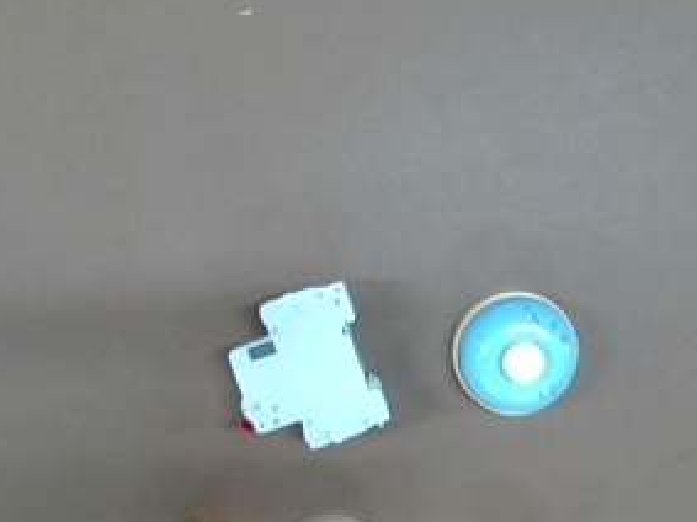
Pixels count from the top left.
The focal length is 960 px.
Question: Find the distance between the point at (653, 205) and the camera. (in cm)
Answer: 49.5cm

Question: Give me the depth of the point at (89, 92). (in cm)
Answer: 50.2cm

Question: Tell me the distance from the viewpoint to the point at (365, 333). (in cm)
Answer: 50.3cm

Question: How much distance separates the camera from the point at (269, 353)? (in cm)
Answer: 47.0cm

